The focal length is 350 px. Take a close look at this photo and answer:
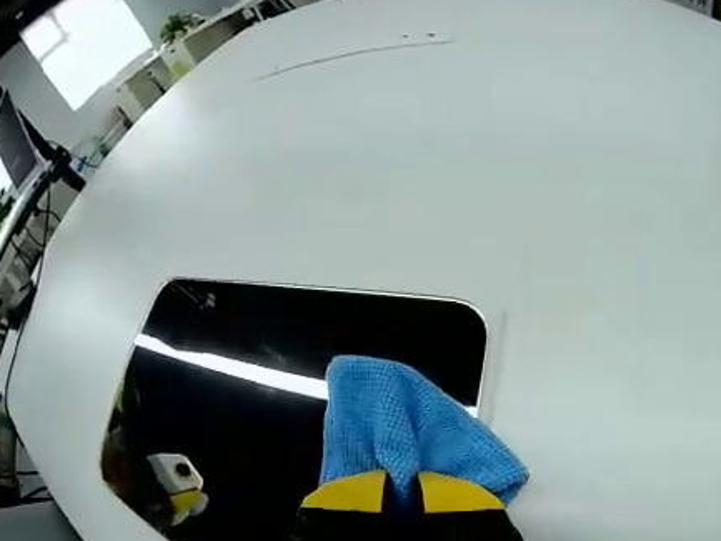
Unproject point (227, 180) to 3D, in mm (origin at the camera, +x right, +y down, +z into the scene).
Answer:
(-120, -84, 295)

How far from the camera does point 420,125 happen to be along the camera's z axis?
9.78 inches

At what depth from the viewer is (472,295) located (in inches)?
6.11

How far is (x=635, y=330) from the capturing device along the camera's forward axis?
0.119 meters

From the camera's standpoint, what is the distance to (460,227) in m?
0.180

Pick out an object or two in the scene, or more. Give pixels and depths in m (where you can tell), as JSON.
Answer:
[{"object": "mirror", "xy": [297, 377]}, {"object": "blue cleaning cloth", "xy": [405, 428], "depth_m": 0.106}, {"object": "bench", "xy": [581, 243], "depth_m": 0.151}]

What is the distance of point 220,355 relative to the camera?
0.179 metres

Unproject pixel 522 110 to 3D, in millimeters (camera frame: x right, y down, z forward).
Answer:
(119, -126, 228)

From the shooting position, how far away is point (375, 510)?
2.88 inches

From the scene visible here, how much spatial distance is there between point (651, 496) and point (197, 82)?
91.5 centimetres

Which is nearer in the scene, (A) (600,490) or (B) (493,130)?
(A) (600,490)

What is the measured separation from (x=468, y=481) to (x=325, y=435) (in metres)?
0.057

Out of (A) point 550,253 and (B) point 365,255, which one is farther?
(B) point 365,255

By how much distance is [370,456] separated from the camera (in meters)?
0.106

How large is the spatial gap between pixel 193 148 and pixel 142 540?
402 mm

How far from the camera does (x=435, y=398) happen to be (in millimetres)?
117

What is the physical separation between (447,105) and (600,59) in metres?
0.209

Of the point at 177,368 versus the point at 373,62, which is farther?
the point at 373,62
